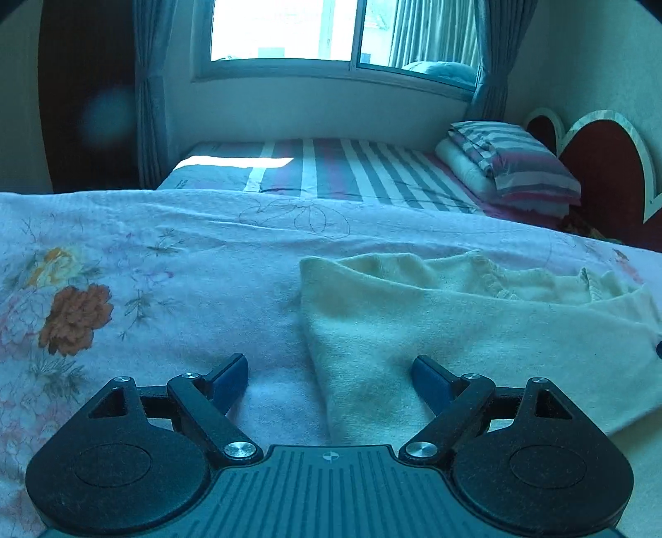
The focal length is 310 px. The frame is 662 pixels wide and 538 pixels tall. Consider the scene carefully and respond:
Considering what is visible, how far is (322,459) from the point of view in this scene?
6.1 centimetres

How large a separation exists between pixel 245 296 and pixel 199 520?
0.14 meters

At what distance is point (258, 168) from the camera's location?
1169mm

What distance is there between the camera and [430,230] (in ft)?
0.86

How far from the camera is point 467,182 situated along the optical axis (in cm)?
123.7

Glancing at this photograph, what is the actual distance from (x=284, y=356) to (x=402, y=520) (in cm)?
11.2

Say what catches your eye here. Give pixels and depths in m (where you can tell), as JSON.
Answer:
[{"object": "red heart-shaped headboard", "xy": [599, 165]}, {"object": "pale flowered blanket", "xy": [123, 257], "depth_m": 0.191}, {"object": "cream knitted sweater", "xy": [475, 331], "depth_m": 0.166}, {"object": "striped sheet", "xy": [352, 169], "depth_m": 1.224}, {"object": "window", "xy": [289, 32]}]

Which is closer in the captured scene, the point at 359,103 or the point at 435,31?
the point at 359,103

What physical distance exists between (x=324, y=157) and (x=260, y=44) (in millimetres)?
854

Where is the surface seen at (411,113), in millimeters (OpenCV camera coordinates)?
(456, -1006, 1535)

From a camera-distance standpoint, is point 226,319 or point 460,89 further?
point 460,89

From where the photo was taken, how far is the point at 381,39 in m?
2.27

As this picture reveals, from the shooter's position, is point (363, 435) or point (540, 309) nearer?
point (363, 435)

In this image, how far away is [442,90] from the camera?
1.46 meters

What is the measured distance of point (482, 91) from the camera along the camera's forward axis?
4.562 ft

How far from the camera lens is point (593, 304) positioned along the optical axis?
0.20 metres

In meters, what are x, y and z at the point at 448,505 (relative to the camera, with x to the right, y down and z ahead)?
(0.023, 0.042, 0.046)

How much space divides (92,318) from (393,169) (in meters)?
1.35
